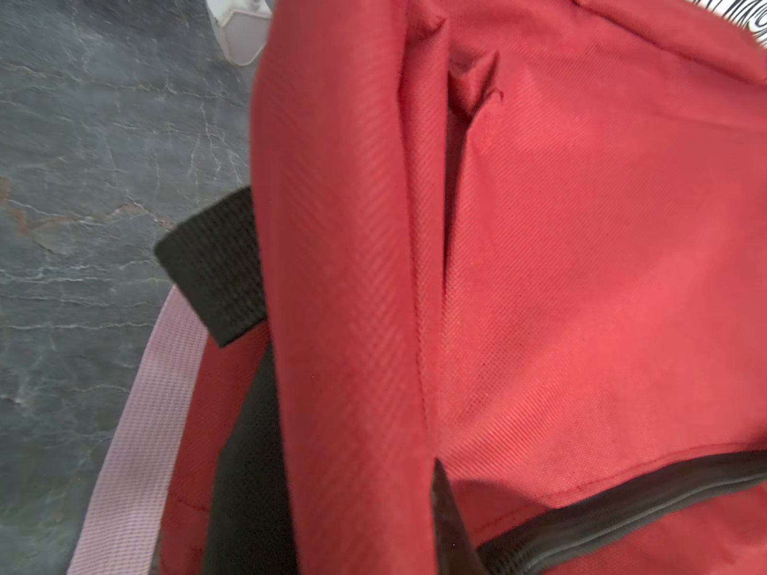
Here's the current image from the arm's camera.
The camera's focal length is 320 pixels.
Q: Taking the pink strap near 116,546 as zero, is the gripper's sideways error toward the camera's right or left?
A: right
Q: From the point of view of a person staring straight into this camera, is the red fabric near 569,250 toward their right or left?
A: left
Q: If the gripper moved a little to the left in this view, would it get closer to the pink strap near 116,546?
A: yes
